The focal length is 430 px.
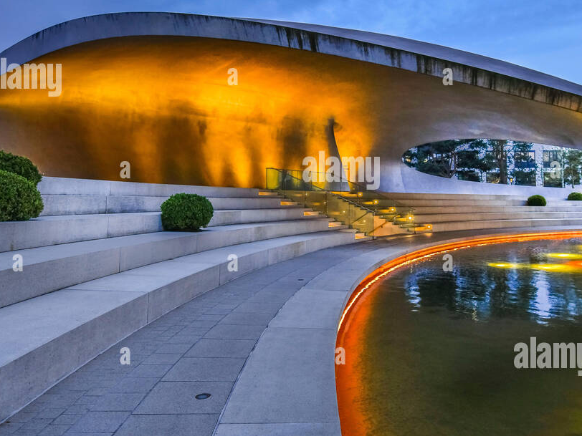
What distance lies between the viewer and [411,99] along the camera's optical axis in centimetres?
1460

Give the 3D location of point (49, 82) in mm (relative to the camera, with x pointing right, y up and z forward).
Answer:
(-7383, 4221, 14265)

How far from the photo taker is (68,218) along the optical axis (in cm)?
639

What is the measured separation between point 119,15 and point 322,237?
7.31 meters

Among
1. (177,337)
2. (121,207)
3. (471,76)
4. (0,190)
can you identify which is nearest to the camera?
(177,337)

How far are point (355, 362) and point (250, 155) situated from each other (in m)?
14.9

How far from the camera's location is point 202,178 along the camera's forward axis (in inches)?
695

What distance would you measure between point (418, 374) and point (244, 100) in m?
13.8

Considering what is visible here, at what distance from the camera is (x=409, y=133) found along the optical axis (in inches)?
811

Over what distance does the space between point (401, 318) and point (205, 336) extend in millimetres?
2410

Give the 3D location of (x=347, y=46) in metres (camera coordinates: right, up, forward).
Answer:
(1.48, 4.40, 10.87)

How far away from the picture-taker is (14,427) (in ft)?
8.96

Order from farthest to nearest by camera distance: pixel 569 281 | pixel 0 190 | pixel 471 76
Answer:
pixel 471 76
pixel 569 281
pixel 0 190

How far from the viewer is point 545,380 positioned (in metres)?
3.31

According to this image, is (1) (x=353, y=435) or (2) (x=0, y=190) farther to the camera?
(2) (x=0, y=190)

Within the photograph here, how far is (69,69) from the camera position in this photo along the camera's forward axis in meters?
13.1

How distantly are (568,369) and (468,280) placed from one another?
4304mm

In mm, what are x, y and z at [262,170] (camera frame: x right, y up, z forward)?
(-1126, 2069, 18644)

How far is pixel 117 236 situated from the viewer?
23.7 feet

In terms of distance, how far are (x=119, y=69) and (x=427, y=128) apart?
1312cm

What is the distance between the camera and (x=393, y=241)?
529 inches

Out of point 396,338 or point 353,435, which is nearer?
point 353,435

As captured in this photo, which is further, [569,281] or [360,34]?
[360,34]
